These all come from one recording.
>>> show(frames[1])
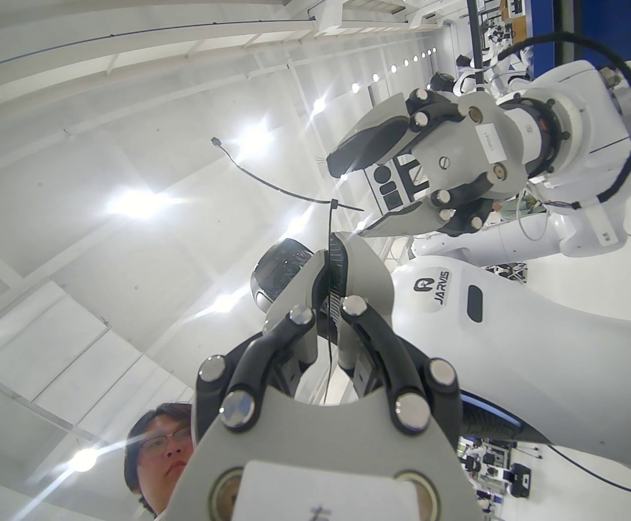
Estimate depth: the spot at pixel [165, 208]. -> 345.9 centimetres
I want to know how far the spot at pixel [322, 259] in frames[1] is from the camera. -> 11.5 centimetres
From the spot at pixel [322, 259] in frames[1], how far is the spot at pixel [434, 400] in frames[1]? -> 7.0 centimetres
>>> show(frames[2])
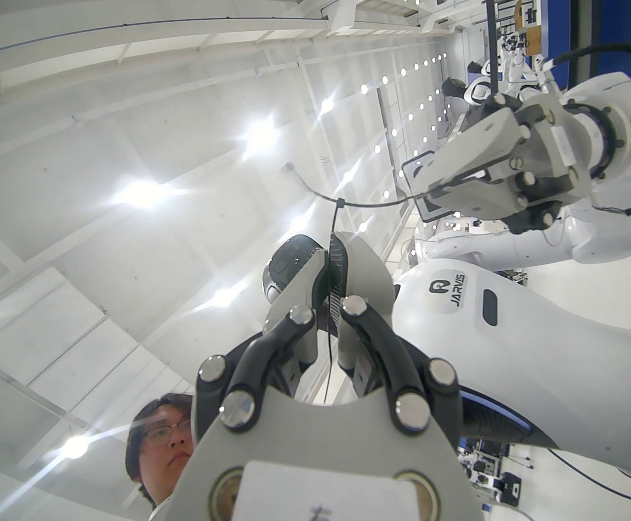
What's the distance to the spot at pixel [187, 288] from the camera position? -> 371.7 centimetres
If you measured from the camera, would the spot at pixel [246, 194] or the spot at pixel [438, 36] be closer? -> the spot at pixel [246, 194]
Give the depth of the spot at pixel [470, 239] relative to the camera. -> 52.8 centimetres
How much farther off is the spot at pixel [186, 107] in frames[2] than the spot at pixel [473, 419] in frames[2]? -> 322.0 centimetres
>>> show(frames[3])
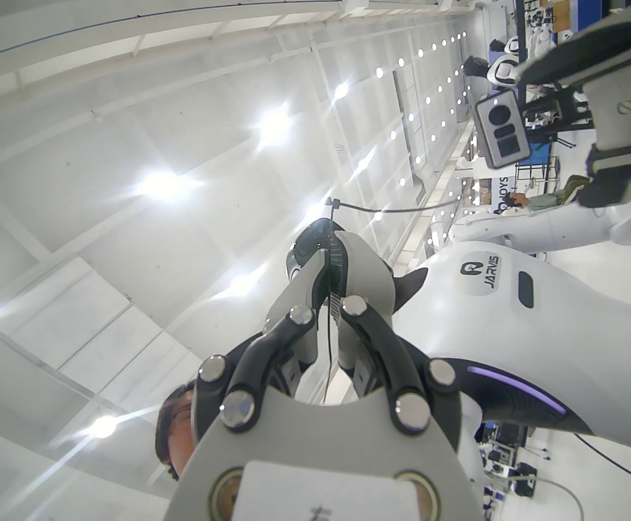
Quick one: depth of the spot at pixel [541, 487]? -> 260.6 centimetres
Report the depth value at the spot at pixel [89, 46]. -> 240.8 centimetres
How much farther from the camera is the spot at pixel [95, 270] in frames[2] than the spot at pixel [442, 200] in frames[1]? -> 292.0 centimetres
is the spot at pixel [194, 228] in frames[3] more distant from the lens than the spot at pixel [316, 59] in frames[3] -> no
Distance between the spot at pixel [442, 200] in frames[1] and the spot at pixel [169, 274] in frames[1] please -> 418.1 centimetres
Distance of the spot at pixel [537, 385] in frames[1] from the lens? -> 28.3 centimetres
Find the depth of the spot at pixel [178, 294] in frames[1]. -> 366.6 centimetres
